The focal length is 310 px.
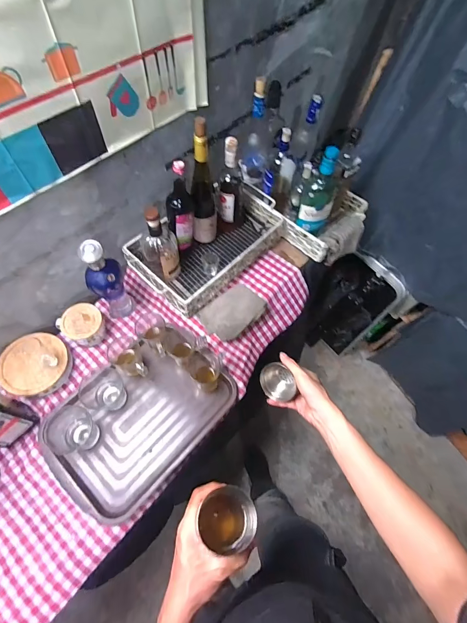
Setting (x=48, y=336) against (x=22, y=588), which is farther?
(x=48, y=336)

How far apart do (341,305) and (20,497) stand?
1.12 m

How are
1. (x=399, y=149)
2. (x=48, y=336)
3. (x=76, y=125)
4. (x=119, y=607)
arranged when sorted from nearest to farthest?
(x=76, y=125) → (x=48, y=336) → (x=399, y=149) → (x=119, y=607)

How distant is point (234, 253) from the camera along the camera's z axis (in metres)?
0.94

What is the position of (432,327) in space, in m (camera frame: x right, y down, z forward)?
(0.752, 0.060, 1.181)

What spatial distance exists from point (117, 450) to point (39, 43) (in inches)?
29.87

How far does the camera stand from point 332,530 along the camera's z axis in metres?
1.21

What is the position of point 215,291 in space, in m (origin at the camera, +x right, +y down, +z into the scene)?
(-0.049, -0.055, 0.858)

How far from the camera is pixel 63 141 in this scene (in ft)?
1.85

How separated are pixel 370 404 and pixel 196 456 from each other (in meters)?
0.82

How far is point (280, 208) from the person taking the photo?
983mm

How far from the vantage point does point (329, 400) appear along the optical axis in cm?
52.8

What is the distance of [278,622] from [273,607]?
1.47 inches

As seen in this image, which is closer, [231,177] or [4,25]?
[4,25]

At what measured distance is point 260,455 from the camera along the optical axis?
4.380 feet

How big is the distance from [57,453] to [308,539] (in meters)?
0.58

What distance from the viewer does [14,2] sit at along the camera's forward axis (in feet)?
1.34

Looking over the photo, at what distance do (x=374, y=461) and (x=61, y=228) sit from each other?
737mm

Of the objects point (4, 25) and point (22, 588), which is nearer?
point (4, 25)

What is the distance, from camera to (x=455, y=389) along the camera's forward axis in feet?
3.98

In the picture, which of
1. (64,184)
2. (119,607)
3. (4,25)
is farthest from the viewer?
(119,607)

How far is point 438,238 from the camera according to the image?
0.94 metres

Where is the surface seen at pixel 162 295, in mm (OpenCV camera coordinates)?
(-193, -44, 854)
